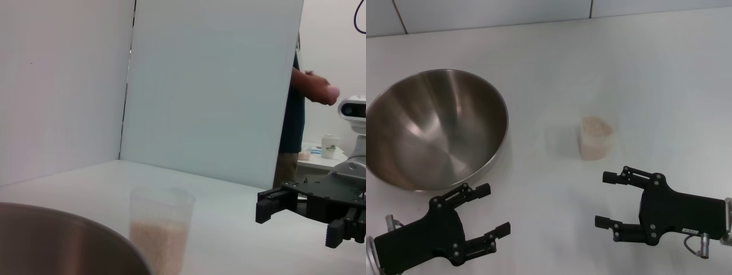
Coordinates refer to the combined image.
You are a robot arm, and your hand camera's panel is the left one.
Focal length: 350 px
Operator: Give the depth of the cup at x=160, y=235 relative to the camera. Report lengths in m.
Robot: Roughly 0.362 meters from the viewpoint.
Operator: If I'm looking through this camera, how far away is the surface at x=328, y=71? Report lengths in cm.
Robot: About 218.0 centimeters.
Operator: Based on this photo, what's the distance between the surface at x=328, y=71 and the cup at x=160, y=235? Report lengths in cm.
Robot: Approximately 211.3 centimeters.
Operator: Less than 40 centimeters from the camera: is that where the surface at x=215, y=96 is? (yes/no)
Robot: no
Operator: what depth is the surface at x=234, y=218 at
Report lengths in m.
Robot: It's 0.553 meters away.
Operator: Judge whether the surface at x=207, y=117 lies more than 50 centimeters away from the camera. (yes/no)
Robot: yes
